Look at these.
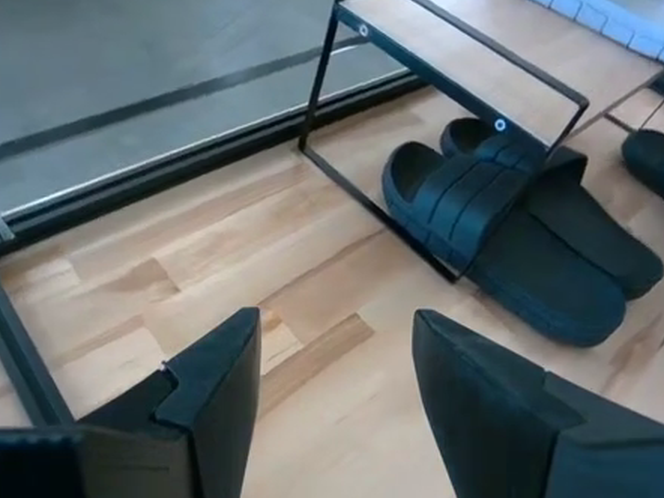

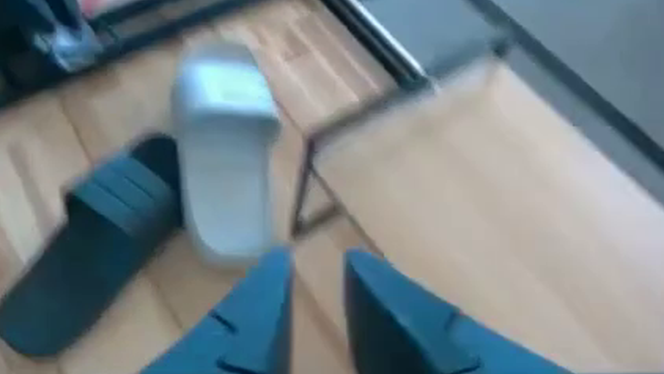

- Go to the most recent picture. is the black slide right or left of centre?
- left
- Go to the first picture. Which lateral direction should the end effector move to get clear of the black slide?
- left
